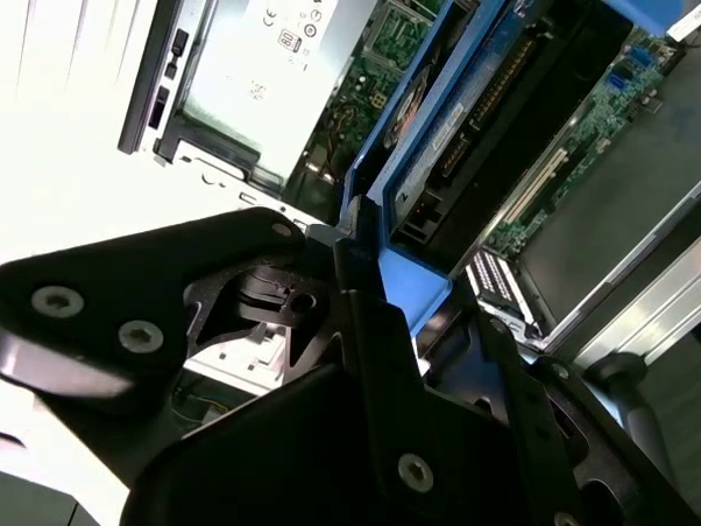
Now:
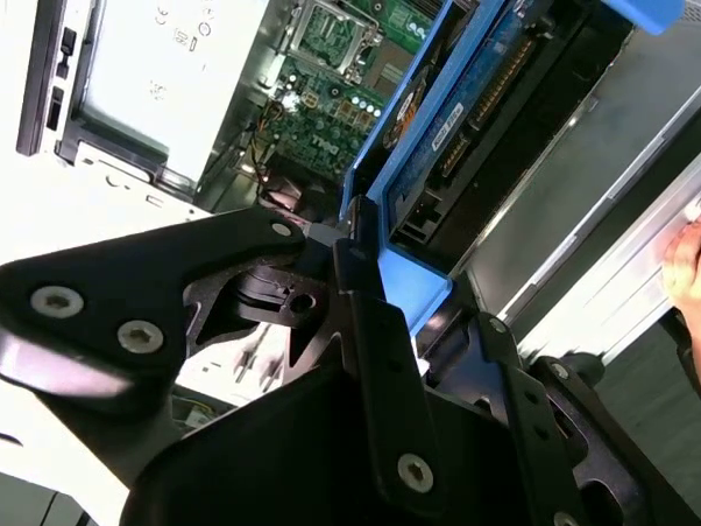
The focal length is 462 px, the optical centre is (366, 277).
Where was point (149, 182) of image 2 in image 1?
[243, 180]
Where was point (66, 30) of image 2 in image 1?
[179, 32]
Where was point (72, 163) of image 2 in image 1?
[170, 161]
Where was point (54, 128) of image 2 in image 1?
[155, 127]
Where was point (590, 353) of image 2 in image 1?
[634, 353]
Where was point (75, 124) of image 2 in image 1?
[176, 123]
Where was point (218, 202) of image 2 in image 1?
[297, 200]
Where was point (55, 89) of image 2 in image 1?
[161, 89]
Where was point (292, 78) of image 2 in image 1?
[362, 79]
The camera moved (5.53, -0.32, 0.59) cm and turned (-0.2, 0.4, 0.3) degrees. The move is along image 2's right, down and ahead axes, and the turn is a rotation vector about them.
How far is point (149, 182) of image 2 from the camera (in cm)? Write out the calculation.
Match in image 1: (243, 180)
Lens distortion: small
With the camera's turn undone = (243, 180) rotated by (0.2, -0.4, -0.3) degrees = (239, 179)
Disparity in x = 239 - 149 = 90 px
Pixels from centre = 239 - 366 = -127 px
Depth = (focal length * move right - pixels from centre * move ahead) / disparity = (462 * 5.53 - (-127) * 0.59) / 90 = (2554.86 - (-74.93)) / 90 = 2629.79 / 90 = 29.2 cm
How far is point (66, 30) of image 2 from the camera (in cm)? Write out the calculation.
Match in image 1: (179, 32)
Lens distortion: small
With the camera's turn undone = (179, 32) rotated by (0.2, -0.4, -0.3) degrees = (174, 30)
Disparity in x = 174 - 66 = 108 px
Pixels from centre = 174 - 366 = -192 px
Depth = (focal length * move right - pixels from centre * move ahead) / disparity = (462 * 5.53 - (-192) * 0.59) / 108 = (2554.86 - (-113.28)) / 108 = 2668.14 / 108 = 24.7 cm
